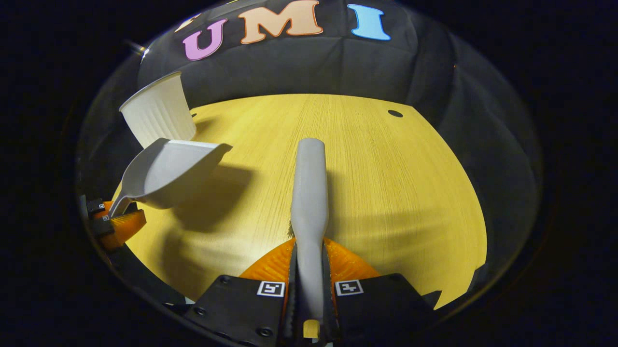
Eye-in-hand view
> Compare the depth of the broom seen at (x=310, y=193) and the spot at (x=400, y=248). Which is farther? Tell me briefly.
The spot at (x=400, y=248), I'd say.
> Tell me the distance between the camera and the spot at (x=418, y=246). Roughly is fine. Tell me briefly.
I'd say 18 cm.
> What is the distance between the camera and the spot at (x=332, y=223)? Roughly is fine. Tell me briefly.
Around 21 cm.
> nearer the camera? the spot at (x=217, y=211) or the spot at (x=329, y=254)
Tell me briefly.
The spot at (x=329, y=254) is closer to the camera.
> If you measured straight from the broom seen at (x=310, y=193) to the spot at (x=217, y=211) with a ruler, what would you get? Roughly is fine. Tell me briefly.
I'd say 17 cm.
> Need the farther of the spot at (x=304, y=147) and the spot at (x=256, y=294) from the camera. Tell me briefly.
That would be the spot at (x=304, y=147).
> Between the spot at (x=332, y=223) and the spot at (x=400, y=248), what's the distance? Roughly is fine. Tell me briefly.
Looks like 11 cm.
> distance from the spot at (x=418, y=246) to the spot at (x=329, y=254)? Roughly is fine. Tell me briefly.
Close to 17 cm.
